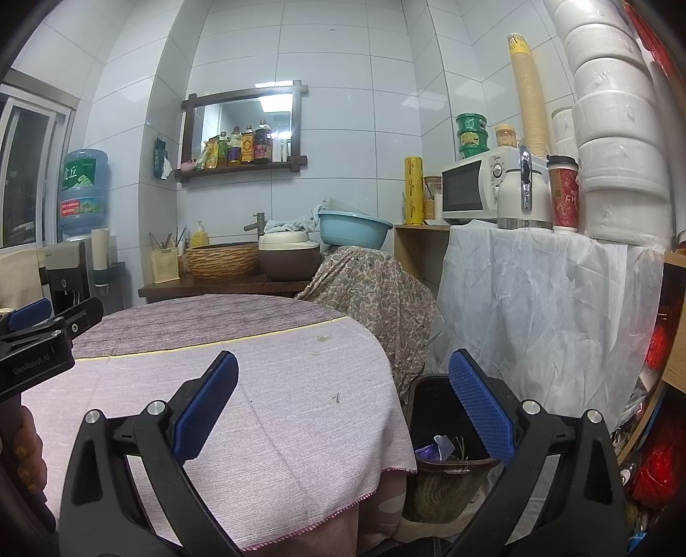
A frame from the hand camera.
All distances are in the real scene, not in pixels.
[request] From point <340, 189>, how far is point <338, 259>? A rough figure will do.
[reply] About 58cm.
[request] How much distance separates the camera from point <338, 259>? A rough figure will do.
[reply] Its depth is about 103cm.
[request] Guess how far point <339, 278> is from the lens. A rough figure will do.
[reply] Estimated at 102cm.
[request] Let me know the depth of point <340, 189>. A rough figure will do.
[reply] 142cm from the camera.
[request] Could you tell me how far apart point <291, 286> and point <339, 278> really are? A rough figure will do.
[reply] About 19cm.
